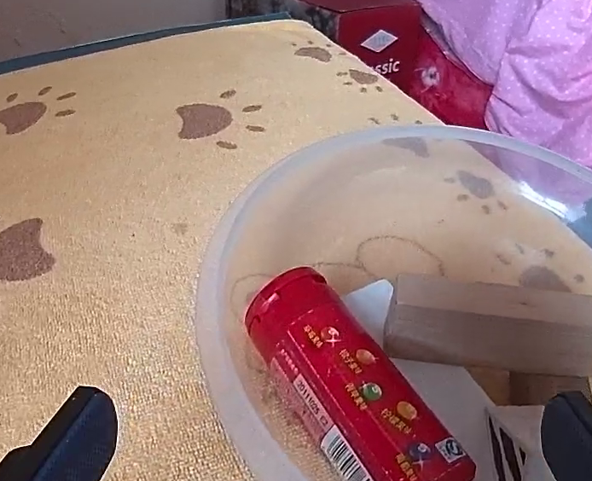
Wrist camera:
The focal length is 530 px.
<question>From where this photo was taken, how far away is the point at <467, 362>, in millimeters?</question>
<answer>175 mm</answer>
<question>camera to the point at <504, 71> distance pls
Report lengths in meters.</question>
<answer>1.064 m</answer>
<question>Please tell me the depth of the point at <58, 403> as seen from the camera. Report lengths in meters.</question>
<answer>0.173 m</answer>
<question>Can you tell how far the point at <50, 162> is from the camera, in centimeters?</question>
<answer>27.9 cm</answer>
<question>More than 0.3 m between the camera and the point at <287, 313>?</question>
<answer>nope</answer>
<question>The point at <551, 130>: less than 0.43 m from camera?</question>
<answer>nope</answer>
